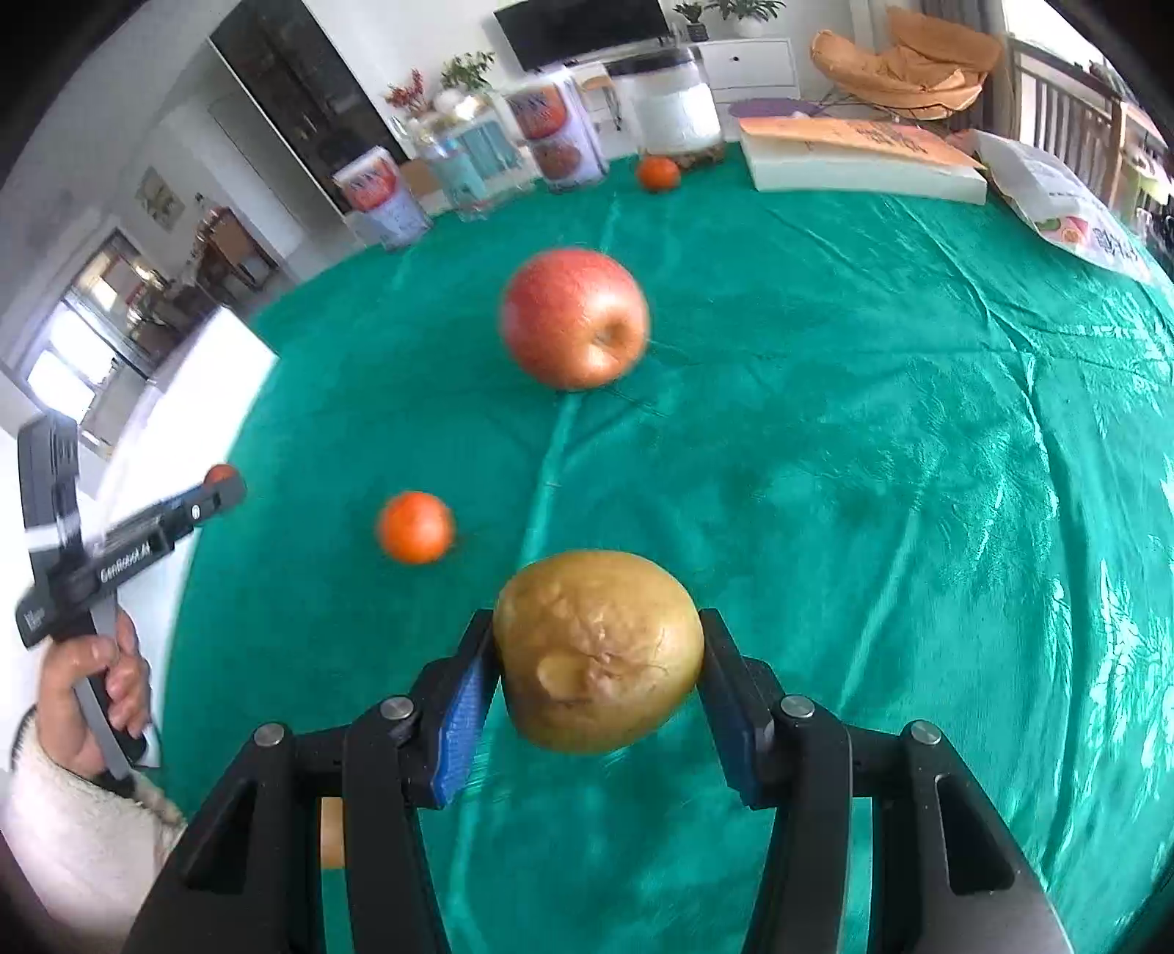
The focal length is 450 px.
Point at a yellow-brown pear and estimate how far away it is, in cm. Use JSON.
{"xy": [598, 660], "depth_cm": 8.3}
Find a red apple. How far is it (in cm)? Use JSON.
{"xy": [575, 326], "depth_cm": 18.1}
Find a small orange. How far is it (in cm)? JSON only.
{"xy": [415, 527], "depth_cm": 18.0}
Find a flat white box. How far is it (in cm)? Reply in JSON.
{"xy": [858, 158], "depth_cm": 21.5}
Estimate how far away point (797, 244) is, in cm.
22.0
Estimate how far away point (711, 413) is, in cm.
18.6
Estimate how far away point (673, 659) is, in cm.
8.8
